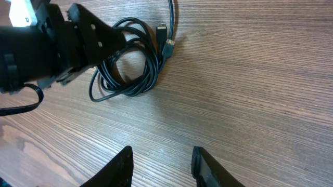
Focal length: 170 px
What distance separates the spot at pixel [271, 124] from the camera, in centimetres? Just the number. 21.2
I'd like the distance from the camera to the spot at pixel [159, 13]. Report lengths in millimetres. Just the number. 270
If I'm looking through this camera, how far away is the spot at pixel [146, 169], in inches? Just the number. 11.8
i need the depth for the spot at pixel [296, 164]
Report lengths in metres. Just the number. 0.203
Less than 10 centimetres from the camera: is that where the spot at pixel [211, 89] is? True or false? false
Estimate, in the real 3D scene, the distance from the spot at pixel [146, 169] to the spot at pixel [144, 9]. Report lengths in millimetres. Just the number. 276
